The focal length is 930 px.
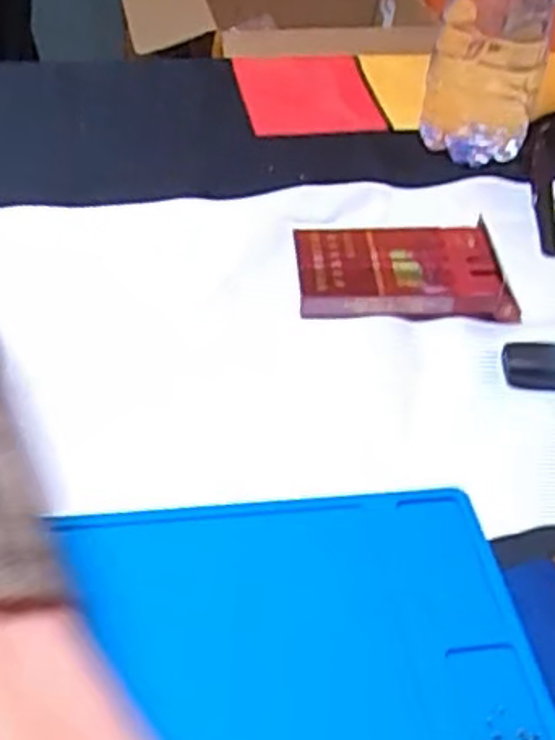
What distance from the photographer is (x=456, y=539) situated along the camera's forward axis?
349mm

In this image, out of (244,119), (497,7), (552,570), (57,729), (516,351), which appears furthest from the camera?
(244,119)

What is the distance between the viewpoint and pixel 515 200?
21.10 inches

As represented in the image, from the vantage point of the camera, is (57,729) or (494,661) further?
(494,661)

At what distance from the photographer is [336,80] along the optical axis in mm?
614

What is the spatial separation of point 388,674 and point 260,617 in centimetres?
4.9

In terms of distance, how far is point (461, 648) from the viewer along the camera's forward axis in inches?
12.48

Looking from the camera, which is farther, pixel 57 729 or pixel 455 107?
pixel 455 107

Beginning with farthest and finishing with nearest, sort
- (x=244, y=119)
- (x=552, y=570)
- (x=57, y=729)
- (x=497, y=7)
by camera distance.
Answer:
(x=244, y=119), (x=497, y=7), (x=552, y=570), (x=57, y=729)

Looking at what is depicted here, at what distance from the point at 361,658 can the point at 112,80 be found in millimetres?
428

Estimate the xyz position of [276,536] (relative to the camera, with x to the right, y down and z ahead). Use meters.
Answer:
(0.000, 0.062, 0.345)

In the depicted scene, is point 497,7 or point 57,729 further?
point 497,7

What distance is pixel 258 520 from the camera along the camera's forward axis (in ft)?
1.15

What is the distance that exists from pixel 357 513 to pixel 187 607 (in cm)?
7.4

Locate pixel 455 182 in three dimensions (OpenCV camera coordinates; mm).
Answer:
(102, -108, 540)

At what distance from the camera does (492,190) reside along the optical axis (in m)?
0.54

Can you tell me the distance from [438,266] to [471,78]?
0.487 feet

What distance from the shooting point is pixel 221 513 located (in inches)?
13.76

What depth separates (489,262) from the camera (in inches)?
18.03

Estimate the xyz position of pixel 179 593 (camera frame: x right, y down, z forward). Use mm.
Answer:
(-35, 80, 332)

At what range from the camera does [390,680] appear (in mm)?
310

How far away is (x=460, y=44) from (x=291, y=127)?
0.11 m

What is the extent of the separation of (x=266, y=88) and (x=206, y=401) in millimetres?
224
